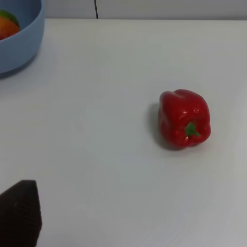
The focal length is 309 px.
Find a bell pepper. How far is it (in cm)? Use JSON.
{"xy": [184, 125], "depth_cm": 42.5}
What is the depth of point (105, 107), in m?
0.507
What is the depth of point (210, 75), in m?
0.553
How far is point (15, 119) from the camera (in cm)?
49.3
